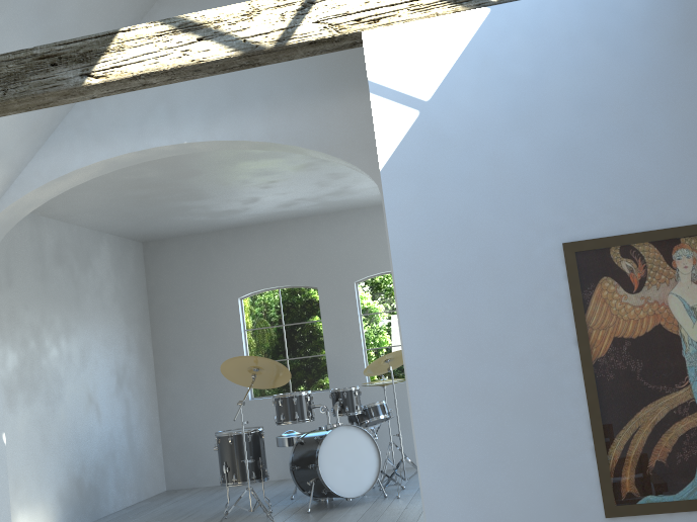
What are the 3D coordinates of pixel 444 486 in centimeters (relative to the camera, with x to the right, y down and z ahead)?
(37, 88, 354)

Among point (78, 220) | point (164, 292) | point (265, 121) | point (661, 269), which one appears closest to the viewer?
point (661, 269)

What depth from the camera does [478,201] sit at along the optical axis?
3611mm

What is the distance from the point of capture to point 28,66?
4.06 m

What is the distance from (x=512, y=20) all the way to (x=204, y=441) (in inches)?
305

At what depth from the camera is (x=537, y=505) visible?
11.4ft

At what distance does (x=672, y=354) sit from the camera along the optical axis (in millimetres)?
3425

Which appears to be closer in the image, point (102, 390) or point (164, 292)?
point (102, 390)

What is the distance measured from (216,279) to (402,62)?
7113mm

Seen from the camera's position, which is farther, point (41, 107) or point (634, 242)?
point (41, 107)

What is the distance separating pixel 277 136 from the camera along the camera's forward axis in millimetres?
5125

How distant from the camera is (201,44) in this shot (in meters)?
3.90

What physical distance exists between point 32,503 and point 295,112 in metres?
4.52

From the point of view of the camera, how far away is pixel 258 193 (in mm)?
8690

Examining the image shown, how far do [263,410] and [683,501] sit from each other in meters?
7.30

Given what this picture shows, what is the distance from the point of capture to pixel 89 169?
5.41 meters

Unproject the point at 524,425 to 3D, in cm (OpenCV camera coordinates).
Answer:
(68, 63, 350)

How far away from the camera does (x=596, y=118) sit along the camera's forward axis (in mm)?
3556

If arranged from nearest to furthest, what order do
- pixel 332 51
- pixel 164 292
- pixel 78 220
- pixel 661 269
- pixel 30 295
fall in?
pixel 661 269
pixel 332 51
pixel 30 295
pixel 78 220
pixel 164 292

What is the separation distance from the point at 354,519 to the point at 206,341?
3.98m

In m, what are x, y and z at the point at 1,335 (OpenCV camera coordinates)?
(-2.93, 0.63, 7.48)

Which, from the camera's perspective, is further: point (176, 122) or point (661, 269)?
point (176, 122)

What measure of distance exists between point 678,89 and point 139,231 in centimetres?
735
